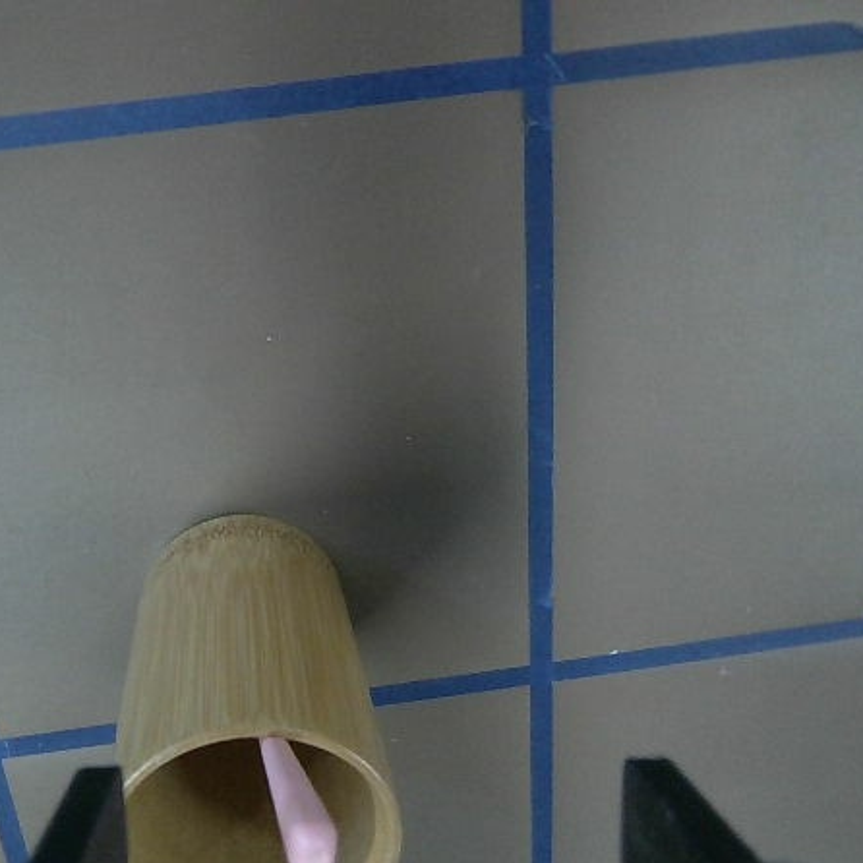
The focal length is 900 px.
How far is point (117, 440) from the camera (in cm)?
33.4
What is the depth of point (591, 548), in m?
0.37
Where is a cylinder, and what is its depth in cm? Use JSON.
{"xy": [244, 653], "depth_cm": 26.3}
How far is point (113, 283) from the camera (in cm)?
31.2
